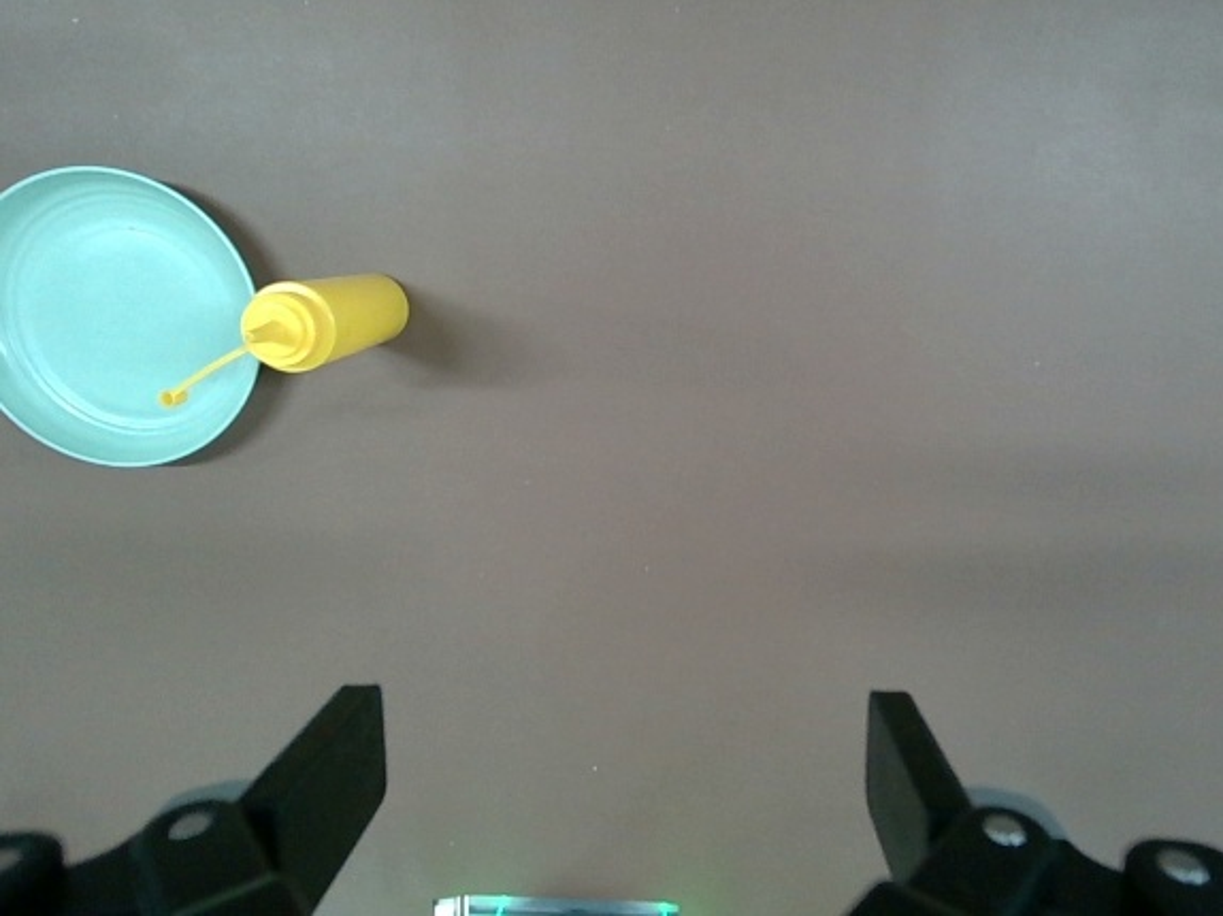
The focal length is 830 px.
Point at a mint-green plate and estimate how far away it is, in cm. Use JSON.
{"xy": [124, 288], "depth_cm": 55.5}
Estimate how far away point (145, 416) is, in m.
0.57
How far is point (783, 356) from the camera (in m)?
0.57
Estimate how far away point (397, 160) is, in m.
0.54
